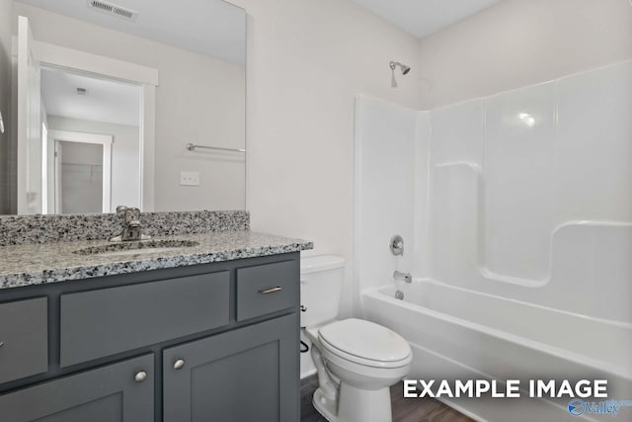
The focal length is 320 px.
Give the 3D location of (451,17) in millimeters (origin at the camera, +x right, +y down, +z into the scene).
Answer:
(1044, -1488, 2459)

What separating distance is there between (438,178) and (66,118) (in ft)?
7.63

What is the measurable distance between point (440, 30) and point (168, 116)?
90.8 inches

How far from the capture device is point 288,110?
1.89 metres

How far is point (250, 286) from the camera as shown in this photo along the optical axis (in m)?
1.04

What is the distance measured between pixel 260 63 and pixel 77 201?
1118mm

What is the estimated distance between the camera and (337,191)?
7.02ft

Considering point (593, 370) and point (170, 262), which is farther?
point (593, 370)

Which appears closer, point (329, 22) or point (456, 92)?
point (329, 22)

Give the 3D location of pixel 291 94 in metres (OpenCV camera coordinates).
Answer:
(-0.14, -0.69, 1.90)

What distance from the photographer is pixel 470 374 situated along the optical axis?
1632mm

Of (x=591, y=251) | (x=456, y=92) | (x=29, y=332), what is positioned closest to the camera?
(x=29, y=332)

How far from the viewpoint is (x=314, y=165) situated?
79.5 inches

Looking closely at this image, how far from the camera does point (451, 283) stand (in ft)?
7.91

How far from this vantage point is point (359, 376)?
1.37m

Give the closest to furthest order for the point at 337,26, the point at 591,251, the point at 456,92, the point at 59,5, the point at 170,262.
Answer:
1. the point at 170,262
2. the point at 59,5
3. the point at 591,251
4. the point at 337,26
5. the point at 456,92

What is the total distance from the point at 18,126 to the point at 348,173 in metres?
1.67

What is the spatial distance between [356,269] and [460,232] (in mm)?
845

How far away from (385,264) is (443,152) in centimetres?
98

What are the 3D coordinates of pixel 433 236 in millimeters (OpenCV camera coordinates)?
(936, 205, 2557)

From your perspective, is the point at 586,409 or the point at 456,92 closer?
the point at 586,409

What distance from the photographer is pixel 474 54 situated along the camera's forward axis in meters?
2.43

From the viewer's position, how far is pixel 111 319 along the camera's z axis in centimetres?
79
